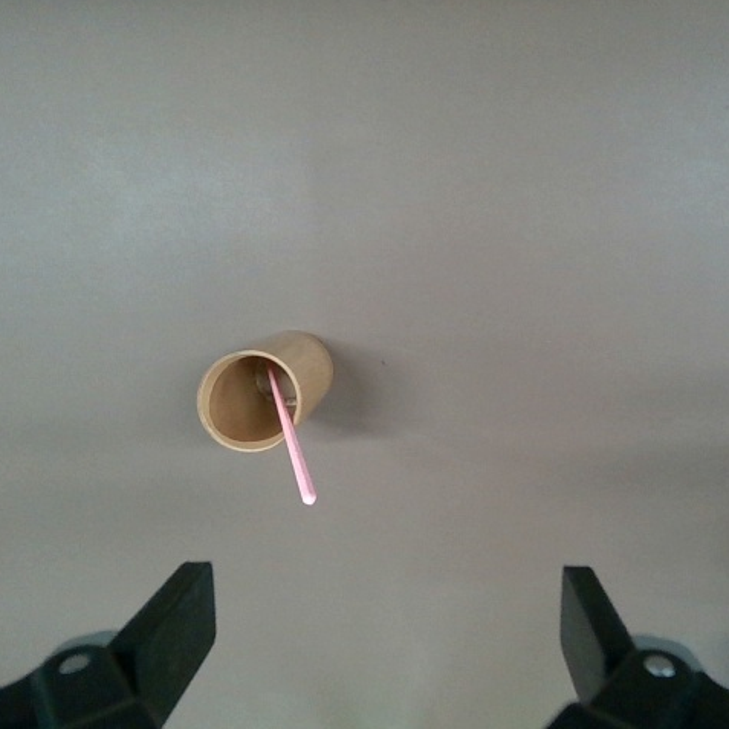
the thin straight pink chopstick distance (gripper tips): 26.2 centimeters
